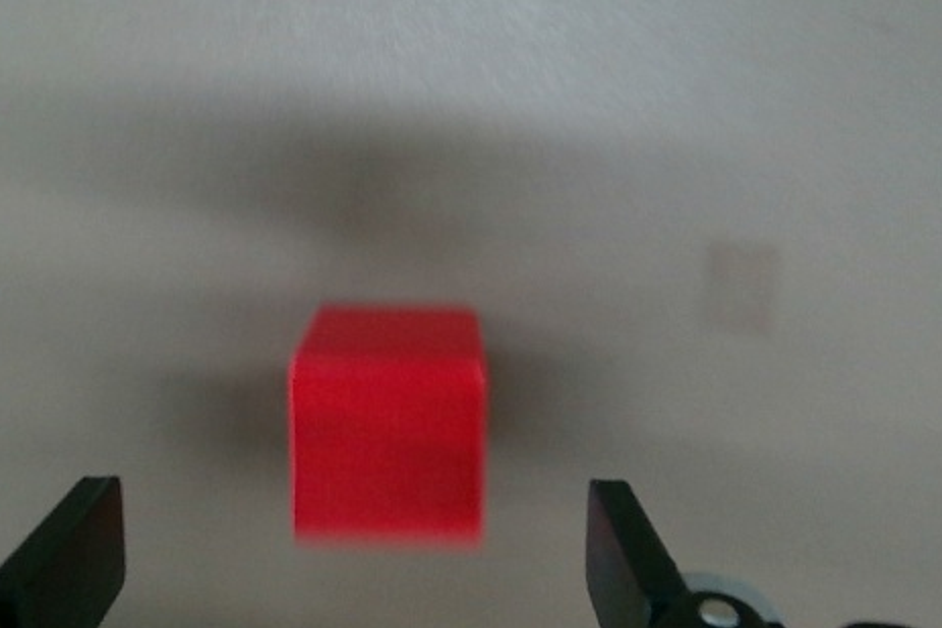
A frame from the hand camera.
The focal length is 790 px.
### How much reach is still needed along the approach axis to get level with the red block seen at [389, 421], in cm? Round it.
Estimated 2 centimeters.

